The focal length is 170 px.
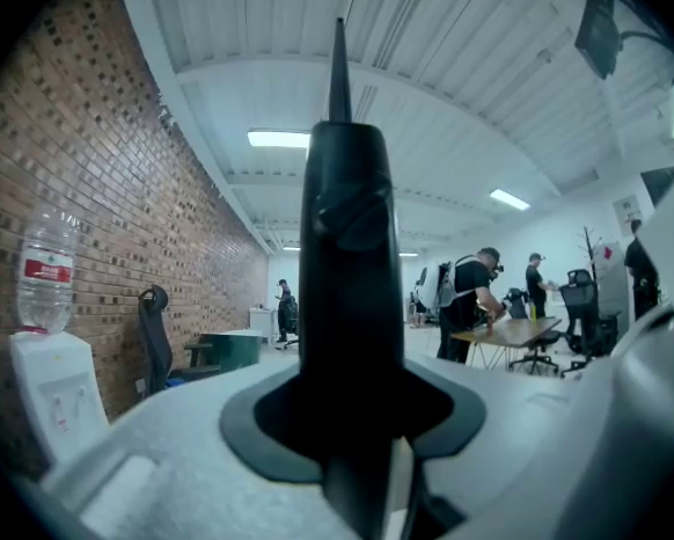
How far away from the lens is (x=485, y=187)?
2155 millimetres

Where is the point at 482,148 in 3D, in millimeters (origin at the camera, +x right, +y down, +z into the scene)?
(1744, -1468, 1469)

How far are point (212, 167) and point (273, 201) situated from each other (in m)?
1.339

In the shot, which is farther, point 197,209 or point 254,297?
point 254,297

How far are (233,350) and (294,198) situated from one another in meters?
2.425

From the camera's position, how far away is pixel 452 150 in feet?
5.318

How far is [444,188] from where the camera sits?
7.877ft

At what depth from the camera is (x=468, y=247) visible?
3564 millimetres

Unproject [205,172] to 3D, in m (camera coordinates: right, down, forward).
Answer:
(-1.378, -1.023, 1.438)

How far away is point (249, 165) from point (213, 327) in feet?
6.884

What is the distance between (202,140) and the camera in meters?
1.227

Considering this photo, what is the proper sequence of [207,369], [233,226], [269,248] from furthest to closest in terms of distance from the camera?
[269,248]
[233,226]
[207,369]

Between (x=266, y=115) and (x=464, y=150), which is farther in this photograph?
(x=464, y=150)

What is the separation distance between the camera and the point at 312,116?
1331mm

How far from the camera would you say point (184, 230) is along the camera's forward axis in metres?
1.253

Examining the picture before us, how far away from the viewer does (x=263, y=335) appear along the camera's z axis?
3.272m

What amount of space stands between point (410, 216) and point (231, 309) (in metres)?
3.676

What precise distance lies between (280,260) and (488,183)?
4.426 metres

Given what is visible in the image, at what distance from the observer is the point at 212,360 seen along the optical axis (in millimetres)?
1446

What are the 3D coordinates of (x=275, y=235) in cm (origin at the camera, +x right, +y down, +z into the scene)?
(-143.3, -79.1, 387.5)

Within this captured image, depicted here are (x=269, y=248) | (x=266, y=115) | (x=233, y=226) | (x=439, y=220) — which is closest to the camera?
(x=266, y=115)

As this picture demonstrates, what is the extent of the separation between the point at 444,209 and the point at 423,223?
0.875 m
